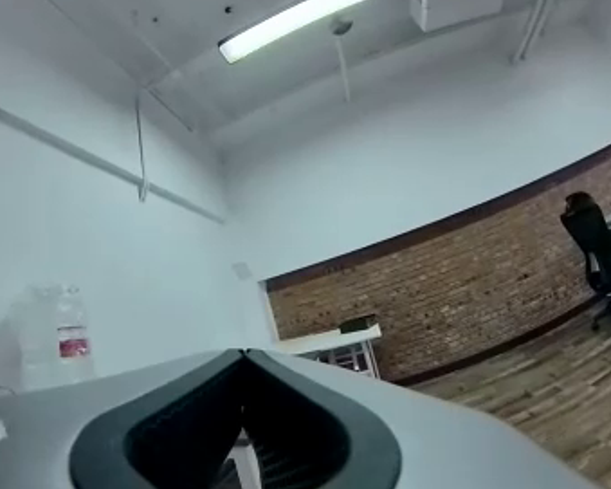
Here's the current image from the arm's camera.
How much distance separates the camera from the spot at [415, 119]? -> It's roughly 2.40 m from the lens.
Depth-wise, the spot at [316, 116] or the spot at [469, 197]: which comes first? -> It's the spot at [469, 197].
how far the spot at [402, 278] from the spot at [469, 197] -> Close to 0.91 m.
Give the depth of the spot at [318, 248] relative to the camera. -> 2.49 m from the camera.
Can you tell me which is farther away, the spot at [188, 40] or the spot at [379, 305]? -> That's the spot at [379, 305].
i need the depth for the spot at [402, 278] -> It's 2.41 m away.
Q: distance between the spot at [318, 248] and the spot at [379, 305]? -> Roughly 0.75 m.
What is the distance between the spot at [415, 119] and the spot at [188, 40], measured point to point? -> Best guess: 2.12 m.
